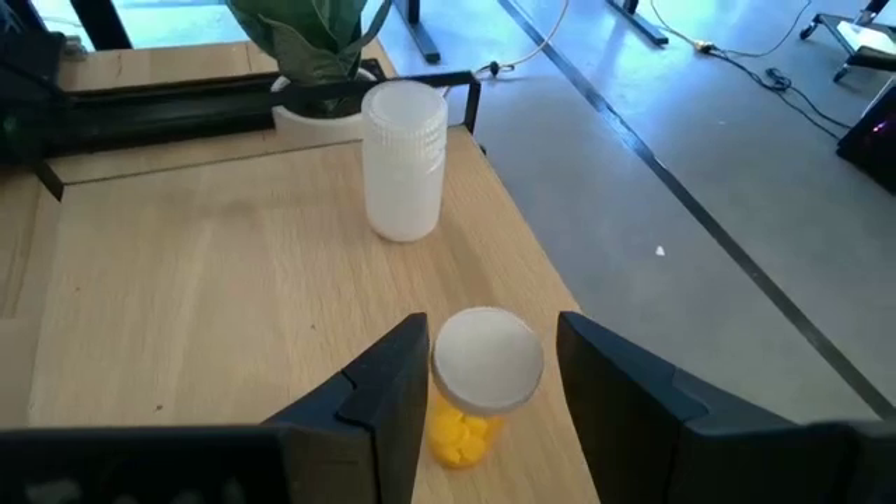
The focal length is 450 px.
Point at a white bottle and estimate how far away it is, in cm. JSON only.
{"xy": [402, 107], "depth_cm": 16.7}
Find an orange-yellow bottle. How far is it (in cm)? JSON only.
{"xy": [486, 352], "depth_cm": 10.7}
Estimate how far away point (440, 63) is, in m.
2.157
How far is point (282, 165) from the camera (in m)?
0.222
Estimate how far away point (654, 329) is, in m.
1.372
